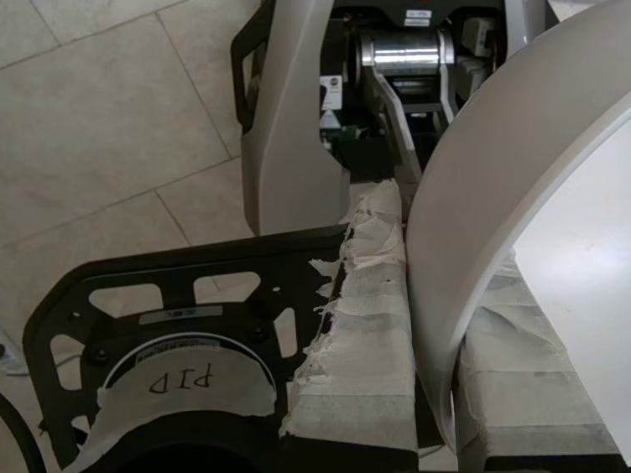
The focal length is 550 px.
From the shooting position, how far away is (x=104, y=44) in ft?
3.39

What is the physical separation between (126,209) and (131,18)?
0.42m

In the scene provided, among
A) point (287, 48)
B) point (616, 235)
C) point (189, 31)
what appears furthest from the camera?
point (189, 31)

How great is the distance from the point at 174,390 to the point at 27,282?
4.139 feet

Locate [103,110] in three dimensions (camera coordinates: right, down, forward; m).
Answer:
(-0.408, -0.246, 1.107)

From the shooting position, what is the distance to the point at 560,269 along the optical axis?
14.0 cm

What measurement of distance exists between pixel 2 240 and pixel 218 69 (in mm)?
615

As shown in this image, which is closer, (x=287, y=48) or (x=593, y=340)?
(x=593, y=340)

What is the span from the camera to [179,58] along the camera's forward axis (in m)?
1.07

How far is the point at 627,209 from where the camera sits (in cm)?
13.3

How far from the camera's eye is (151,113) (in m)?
1.13

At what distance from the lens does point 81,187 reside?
1.20 m

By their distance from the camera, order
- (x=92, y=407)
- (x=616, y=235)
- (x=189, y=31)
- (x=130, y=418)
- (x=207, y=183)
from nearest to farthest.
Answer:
(x=616, y=235) < (x=130, y=418) < (x=92, y=407) < (x=189, y=31) < (x=207, y=183)

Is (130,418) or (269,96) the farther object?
(269,96)

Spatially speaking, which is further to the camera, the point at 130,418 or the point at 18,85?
the point at 18,85

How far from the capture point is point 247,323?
27.8cm

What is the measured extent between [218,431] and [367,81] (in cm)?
76.8

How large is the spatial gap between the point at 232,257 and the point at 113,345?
6.9 cm

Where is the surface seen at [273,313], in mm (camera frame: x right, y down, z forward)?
(-21, 40, 290)

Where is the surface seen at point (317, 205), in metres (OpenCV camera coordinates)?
(0.006, -0.060, 1.040)

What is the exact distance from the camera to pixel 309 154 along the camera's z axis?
966 mm

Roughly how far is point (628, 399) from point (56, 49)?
1.11 meters

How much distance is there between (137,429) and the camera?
0.690ft
